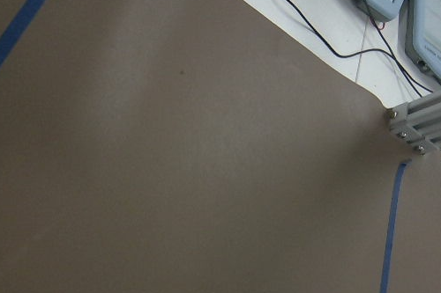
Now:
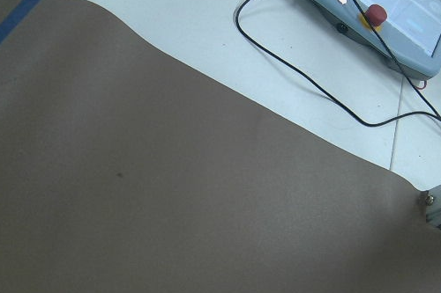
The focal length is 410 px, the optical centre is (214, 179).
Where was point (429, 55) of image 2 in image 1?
[390, 1]
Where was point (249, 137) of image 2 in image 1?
[272, 54]
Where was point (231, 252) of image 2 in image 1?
[262, 140]
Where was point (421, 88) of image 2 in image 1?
[380, 29]
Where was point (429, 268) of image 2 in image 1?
[387, 164]
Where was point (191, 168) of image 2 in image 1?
[233, 74]
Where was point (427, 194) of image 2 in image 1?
[391, 110]
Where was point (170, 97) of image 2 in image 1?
[215, 13]
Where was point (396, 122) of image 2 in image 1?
[360, 56]
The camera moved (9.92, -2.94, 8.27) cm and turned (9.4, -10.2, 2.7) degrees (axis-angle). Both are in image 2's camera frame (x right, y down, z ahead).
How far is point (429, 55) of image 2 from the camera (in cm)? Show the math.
In image 1: (390, 1)
Lens distortion: small
With the camera's turn undone = (390, 1) rotated by (-9.4, 10.2, -2.7) degrees = (463, 54)
Shift in x = 463 - 429 = 34 px
Pixels from centre = 463 - 214 = 249 px
Depth = (focal length * move right - pixels from centre * move ahead) / shift = (410 * 9.92 - 249 * 8.27) / 34 = (4067.2 - 2059.23) / 34 = 2007.97 / 34 = 59.1 cm
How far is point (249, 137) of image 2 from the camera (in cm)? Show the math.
In image 1: (272, 54)
Lens distortion: small
With the camera's turn undone = (272, 54) rotated by (-9.4, 10.2, -2.7) degrees = (341, 117)
Shift in x = 341 - 249 = 92 px
Pixels from centre = 341 - 214 = 127 px
Depth = (focal length * move right - pixels from centre * move ahead) / shift = (410 * 9.92 - 127 * 8.27) / 92 = (4067.2 - 1050.29) / 92 = 3016.91 / 92 = 32.8 cm
